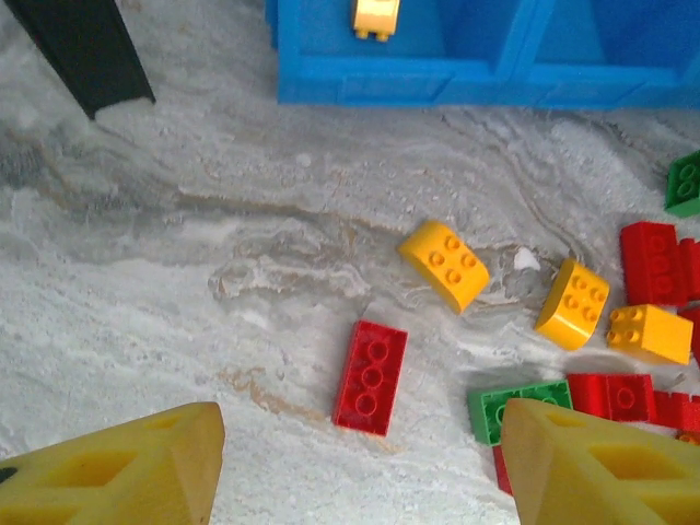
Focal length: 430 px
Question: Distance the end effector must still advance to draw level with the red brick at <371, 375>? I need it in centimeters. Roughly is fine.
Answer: 14

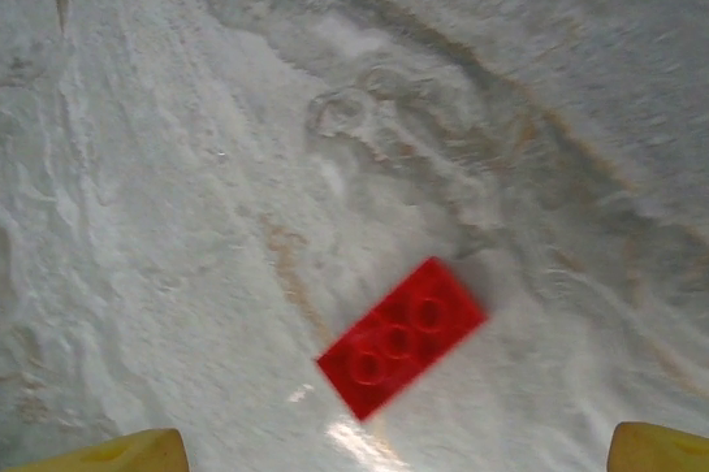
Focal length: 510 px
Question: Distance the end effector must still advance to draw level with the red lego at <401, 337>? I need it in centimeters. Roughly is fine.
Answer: 9

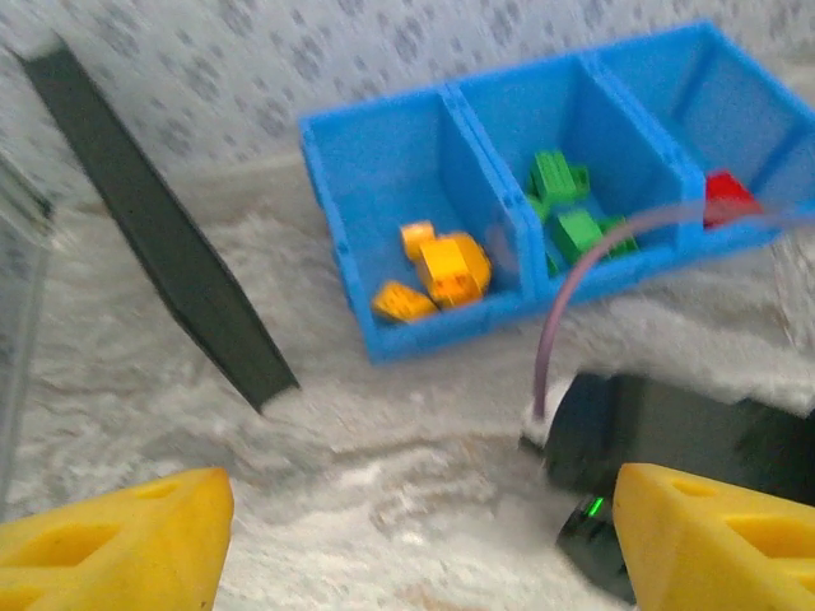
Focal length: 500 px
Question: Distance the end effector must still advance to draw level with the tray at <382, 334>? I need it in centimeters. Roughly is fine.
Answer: 30

